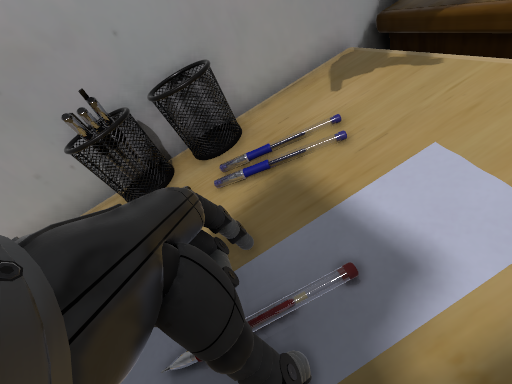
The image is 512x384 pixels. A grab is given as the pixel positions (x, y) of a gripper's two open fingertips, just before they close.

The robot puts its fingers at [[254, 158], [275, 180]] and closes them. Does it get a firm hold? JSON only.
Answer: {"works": false, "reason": "blocked"}

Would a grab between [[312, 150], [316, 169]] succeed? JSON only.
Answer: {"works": false, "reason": "slips"}

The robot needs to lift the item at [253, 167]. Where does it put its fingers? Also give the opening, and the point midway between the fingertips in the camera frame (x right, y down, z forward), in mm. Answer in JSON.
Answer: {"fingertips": [[236, 187], [241, 168]], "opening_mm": 32, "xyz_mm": [-19, -16, 277]}

